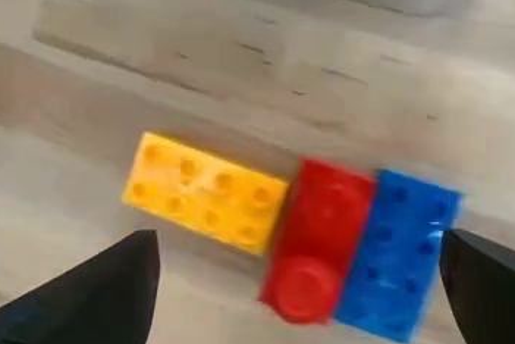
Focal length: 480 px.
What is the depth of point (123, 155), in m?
0.23
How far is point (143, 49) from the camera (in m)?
0.22
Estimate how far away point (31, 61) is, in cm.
22.9
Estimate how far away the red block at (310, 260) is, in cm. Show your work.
True size ≈ 6.2 cm
Opposite edges: (290, 322), (341, 170)
Size in pixels = √((341 - 290)² + (322 - 170)²) = 160 px
Depth = focal length · true size / size in pixels = 480 · 6.2 / 160 = 18.6 cm
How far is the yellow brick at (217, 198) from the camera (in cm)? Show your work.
True size ≈ 6.5 cm
Opposite edges: (132, 168), (275, 219)
Size in pixels = √((275 - 132)² + (219 - 168)²) = 152 px
Depth = focal length · true size / size in pixels = 480 · 6.5 / 152 = 20.5 cm
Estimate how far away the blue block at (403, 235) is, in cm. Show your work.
True size ≈ 6.4 cm
Opposite edges: (371, 333), (422, 181)
Size in pixels = √((422 - 371)² + (333 - 181)²) = 160 px
Depth = focal length · true size / size in pixels = 480 · 6.4 / 160 = 19.2 cm
